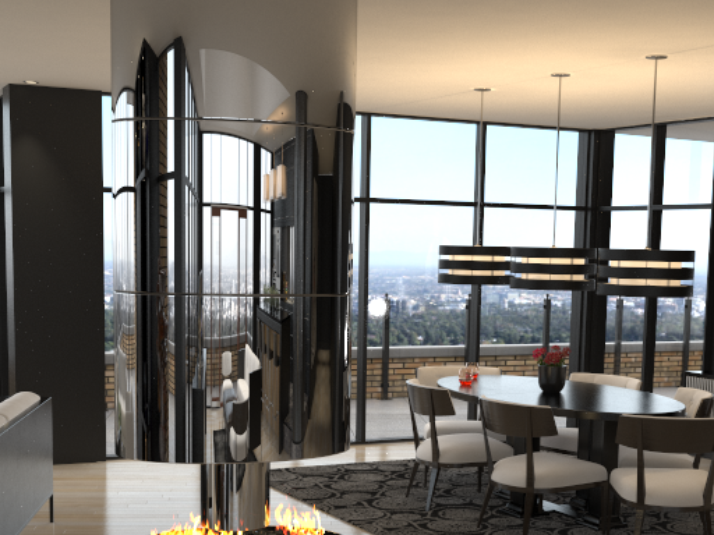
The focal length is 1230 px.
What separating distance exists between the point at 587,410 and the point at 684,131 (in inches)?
162

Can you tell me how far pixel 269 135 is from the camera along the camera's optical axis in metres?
4.32

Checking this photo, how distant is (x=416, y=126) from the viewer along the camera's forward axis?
10479 millimetres

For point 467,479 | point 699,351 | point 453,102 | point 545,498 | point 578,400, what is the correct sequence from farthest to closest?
point 699,351
point 453,102
point 467,479
point 545,498
point 578,400

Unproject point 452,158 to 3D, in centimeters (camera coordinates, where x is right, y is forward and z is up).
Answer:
(81, 1064, 92)

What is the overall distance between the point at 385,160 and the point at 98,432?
324cm

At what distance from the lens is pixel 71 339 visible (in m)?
9.14

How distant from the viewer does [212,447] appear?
429 centimetres

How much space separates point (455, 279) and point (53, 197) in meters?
2.99

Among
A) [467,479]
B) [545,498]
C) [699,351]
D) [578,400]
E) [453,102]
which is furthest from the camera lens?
[699,351]

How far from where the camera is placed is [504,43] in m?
6.68

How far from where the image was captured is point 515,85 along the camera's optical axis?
8.36 m

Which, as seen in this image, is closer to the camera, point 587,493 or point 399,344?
point 587,493

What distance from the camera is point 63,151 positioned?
29.8 feet

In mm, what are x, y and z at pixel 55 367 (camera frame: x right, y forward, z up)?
(-2217, 9088, -736)

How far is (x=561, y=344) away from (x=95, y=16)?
6198mm

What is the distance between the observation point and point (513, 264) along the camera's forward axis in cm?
771

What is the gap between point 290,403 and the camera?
438 centimetres

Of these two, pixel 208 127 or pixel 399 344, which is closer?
pixel 208 127

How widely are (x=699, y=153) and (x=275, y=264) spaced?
6580 mm

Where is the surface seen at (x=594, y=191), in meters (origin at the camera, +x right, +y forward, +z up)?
(2.14, 11.16, 0.67)

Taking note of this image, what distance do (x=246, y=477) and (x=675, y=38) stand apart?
3.37 meters

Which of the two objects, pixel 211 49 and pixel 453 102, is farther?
pixel 453 102
